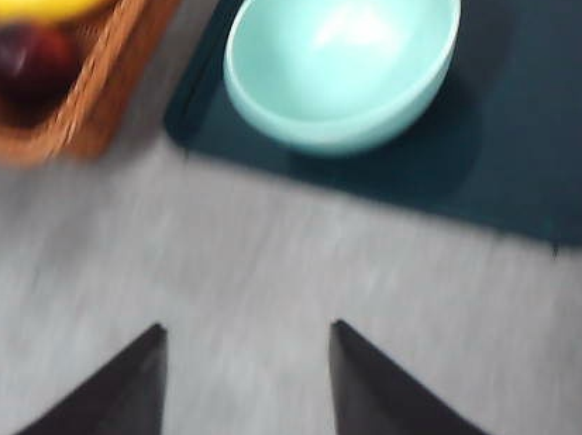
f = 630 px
Question: L/R offset to the dark tray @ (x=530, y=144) from the tips?
(A) 142mm to the left
(B) 142mm to the right
Answer: B

Question: Forward gap along the approach axis between gripper tips and the dark tray?
(A) 1440mm
(B) 748mm
(C) 202mm
(D) 388mm
Answer: C

Question: how far to the teal bowl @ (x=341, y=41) from gripper tips in each direction
(A) 57mm to the right, 18mm up, 282mm forward
(B) 57mm to the left, 18mm up, 282mm forward
Answer: A

